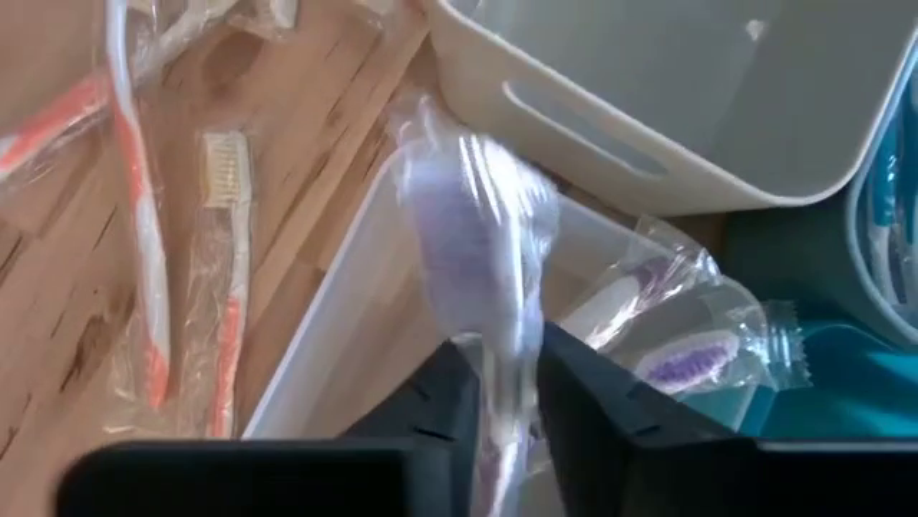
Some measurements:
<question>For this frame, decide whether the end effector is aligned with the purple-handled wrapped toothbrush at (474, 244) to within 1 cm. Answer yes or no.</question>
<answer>No</answer>
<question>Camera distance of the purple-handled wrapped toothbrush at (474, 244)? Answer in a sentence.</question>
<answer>From where the picture was taken, the purple-handled wrapped toothbrush at (474, 244) is about 10.4 cm away.</answer>
